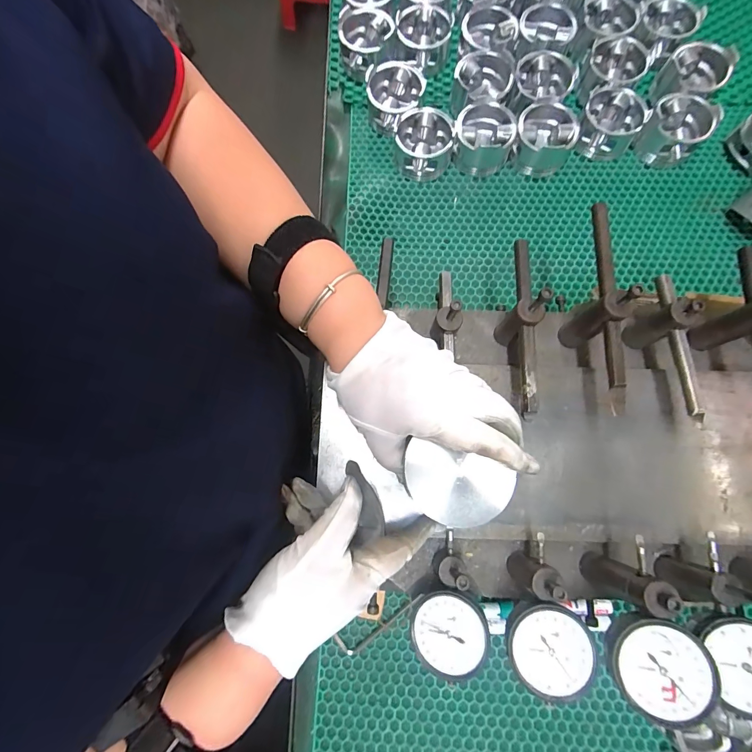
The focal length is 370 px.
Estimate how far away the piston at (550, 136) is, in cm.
50.4
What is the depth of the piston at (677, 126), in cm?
50.3
